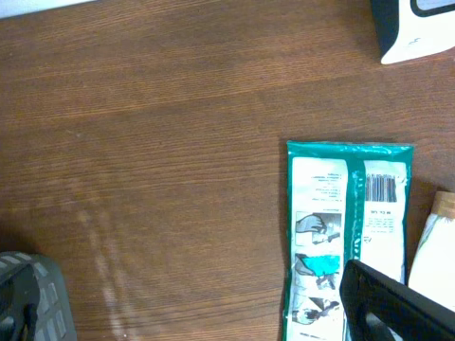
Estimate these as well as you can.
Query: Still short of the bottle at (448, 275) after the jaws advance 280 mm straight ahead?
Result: no
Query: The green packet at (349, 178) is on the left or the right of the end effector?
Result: right
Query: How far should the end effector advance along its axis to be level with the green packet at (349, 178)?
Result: 23.6 cm
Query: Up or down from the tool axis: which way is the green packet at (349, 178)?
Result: down
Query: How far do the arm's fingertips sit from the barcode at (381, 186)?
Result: 32.9 cm
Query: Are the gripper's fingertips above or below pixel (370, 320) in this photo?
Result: above
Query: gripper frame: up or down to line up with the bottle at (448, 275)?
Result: down
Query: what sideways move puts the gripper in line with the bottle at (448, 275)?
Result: right: 27.0 cm
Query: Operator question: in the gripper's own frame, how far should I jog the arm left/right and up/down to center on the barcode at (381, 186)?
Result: right: 21.4 cm, down: 9.4 cm
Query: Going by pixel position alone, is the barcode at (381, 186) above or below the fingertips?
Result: above
